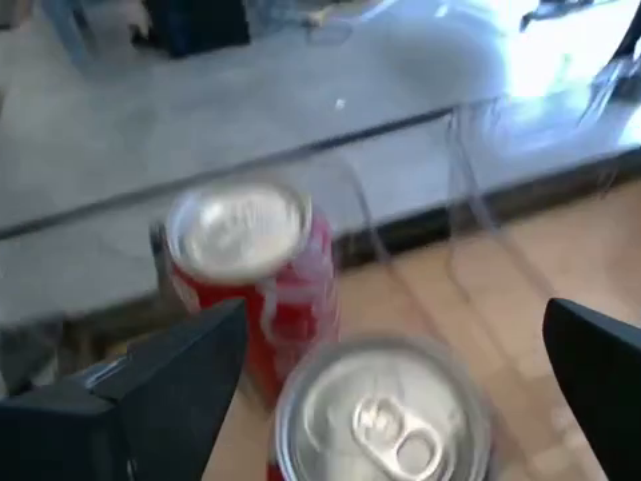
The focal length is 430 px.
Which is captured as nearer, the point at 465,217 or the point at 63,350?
the point at 63,350

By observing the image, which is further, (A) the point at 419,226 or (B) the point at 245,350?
(A) the point at 419,226

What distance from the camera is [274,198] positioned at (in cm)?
17.5

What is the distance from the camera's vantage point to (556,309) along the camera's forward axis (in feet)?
0.320

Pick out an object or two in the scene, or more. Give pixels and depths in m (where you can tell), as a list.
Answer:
- silver-topped can (379, 409)
- red can (253, 273): 0.147 m

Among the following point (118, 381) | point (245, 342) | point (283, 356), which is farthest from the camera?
point (283, 356)

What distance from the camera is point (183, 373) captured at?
7.6 centimetres

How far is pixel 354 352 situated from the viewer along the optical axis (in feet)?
0.468

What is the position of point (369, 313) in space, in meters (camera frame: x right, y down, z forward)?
(0.032, 0.047, 0.278)

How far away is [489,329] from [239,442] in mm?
160

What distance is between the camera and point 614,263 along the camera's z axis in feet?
0.935

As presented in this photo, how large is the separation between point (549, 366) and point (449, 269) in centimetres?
8.7

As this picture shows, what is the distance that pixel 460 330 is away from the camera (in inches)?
10.34

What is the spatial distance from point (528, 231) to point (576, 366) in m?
0.246

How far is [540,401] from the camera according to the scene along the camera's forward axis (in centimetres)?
22.9

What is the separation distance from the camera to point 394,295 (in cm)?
28.5

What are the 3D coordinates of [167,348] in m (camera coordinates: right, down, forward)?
(-0.027, 0.019, 0.078)

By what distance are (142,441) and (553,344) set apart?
88mm
